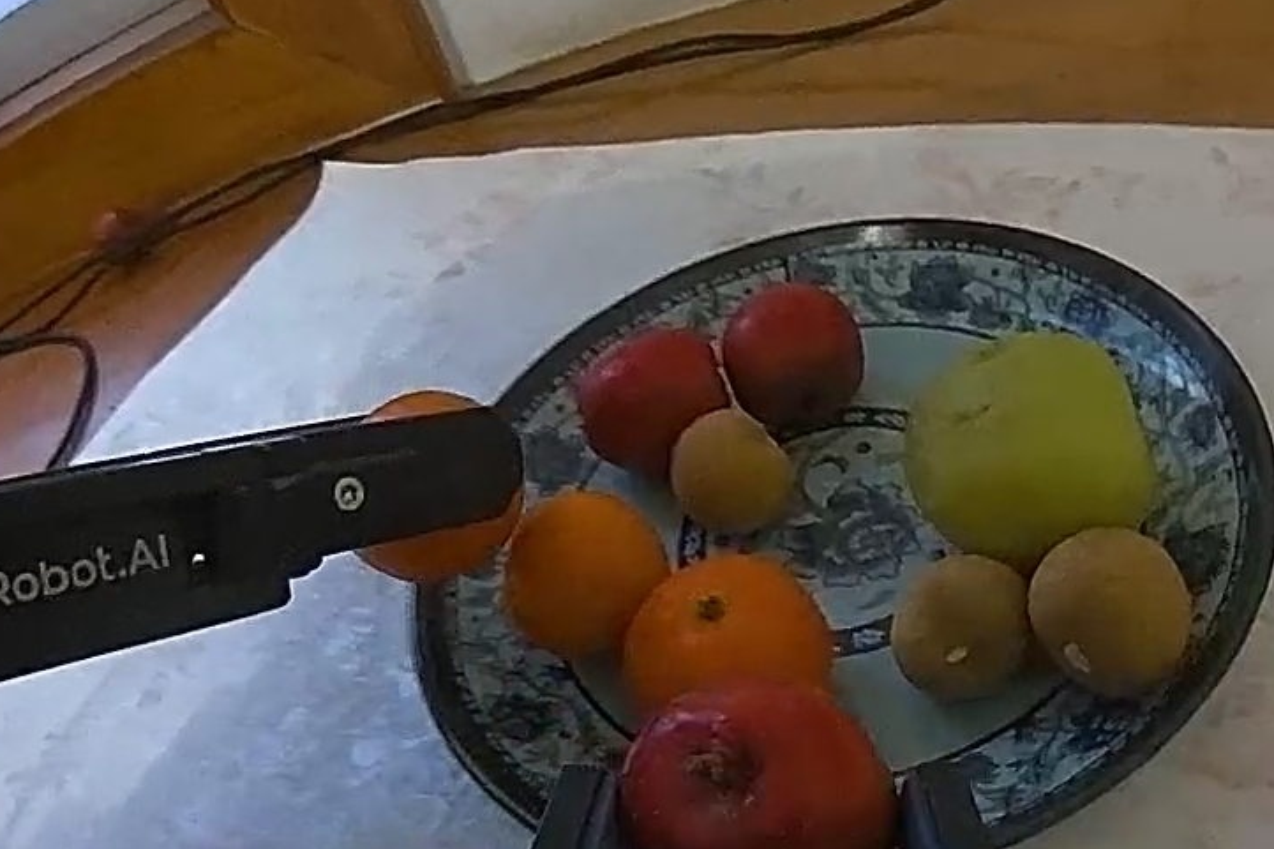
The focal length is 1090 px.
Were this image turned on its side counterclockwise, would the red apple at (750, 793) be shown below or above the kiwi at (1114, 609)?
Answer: Below.
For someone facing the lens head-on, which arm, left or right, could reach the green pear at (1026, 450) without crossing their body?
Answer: Left.
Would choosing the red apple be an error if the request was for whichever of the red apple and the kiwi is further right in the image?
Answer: Yes.
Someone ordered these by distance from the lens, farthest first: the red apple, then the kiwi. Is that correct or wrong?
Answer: Wrong.
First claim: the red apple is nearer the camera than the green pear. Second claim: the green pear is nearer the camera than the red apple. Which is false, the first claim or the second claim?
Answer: The second claim.
